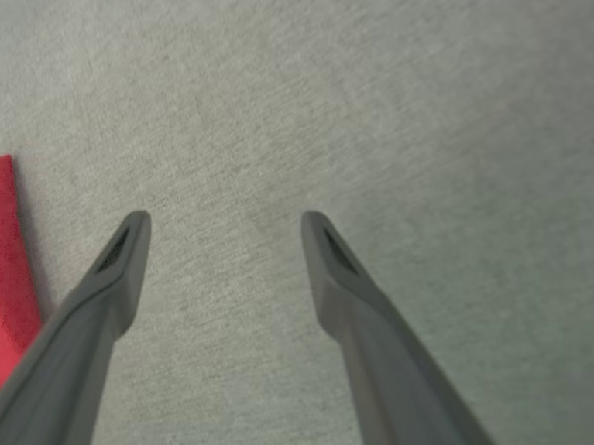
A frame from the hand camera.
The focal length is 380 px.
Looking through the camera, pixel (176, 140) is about 17 cm away.
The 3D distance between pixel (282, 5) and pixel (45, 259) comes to 18 cm.
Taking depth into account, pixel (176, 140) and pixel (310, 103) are 6 cm apart.
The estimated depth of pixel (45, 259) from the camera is 19 cm.
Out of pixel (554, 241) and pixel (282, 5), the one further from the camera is pixel (282, 5).
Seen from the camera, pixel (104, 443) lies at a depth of 18 cm.
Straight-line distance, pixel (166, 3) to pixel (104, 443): 23 cm.
